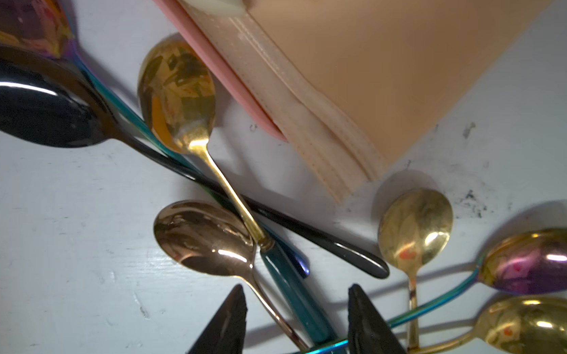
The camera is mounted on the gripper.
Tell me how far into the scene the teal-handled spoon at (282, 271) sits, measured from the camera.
The teal-handled spoon at (282, 271) has a depth from the camera of 118 mm.
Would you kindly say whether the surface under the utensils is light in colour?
Yes, it is.
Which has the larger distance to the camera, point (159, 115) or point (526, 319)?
Depth comparison of point (159, 115) and point (526, 319): the farther is point (526, 319).
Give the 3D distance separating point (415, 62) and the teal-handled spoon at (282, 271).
A string stretched from point (415, 62) to the teal-handled spoon at (282, 271) would measure 108 mm.
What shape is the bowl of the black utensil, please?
It is a rounded oval.
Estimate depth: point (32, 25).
Looking through the camera, point (32, 25) is about 94 mm away.
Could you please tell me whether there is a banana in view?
No, there isn't.
